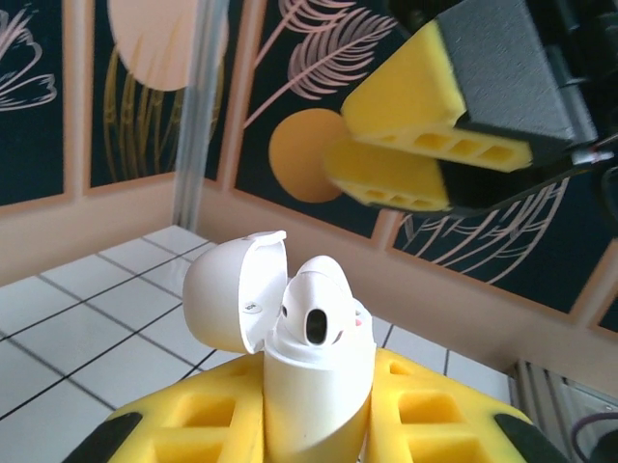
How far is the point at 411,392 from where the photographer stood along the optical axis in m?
0.070

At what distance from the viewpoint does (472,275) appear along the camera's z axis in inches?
26.37

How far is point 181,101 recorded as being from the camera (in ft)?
2.436

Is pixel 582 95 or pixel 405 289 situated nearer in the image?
pixel 582 95

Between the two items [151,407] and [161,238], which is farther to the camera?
[161,238]

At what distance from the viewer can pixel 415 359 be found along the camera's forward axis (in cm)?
60.3

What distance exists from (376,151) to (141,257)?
605mm

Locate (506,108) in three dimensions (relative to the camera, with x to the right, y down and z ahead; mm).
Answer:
(59, -37, 112)

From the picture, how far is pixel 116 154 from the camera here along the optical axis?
2.119 ft

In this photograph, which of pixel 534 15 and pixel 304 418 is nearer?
pixel 304 418

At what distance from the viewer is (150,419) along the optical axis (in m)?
0.061

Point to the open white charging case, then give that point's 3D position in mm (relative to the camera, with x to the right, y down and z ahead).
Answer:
[314, 392], at (1, 26, 64)

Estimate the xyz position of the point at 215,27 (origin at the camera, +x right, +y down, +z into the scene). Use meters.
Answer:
(-0.171, -0.387, 0.712)

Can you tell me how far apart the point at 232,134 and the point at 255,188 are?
0.118m

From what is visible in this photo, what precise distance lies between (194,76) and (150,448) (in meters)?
0.790

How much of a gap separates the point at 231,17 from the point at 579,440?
0.881m

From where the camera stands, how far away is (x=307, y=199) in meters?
0.753

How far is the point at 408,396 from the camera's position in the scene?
7.0 centimetres
